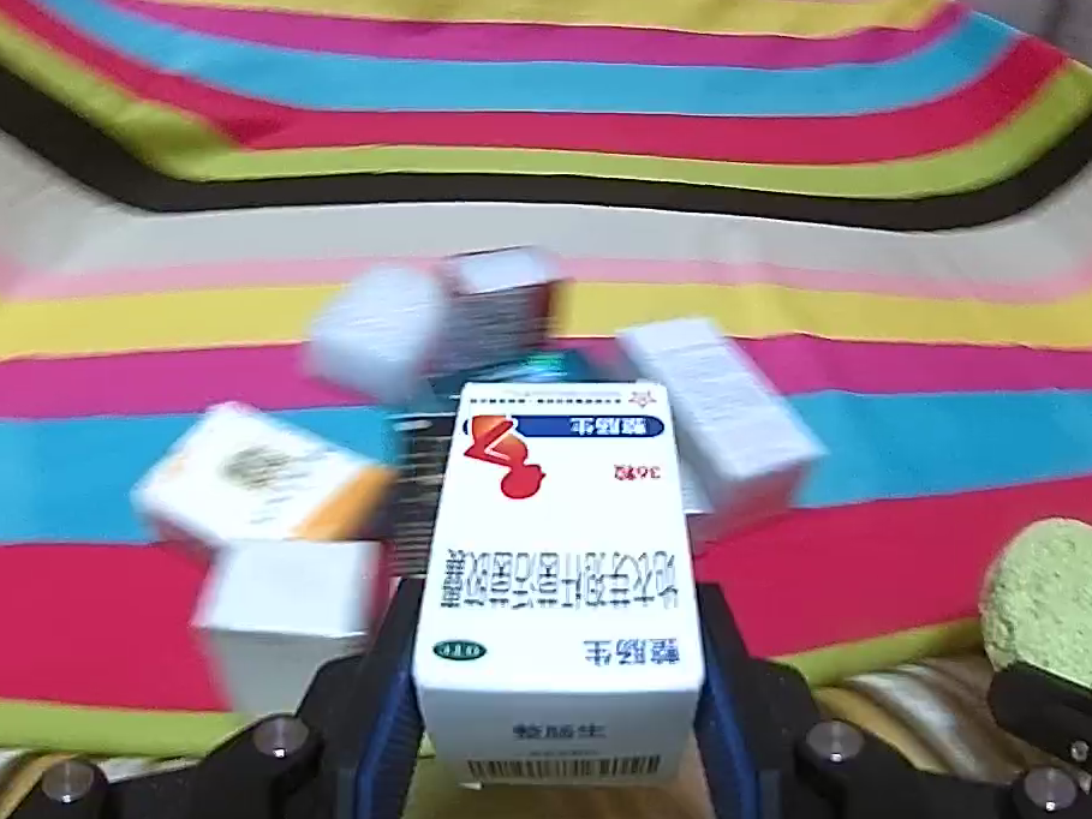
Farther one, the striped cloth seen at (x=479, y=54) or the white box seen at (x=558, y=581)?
The striped cloth.
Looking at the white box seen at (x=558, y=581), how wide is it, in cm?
Roughly 4.1 centimetres.
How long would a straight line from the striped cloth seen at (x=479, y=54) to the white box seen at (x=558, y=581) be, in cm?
Roughly 54.2 centimetres.
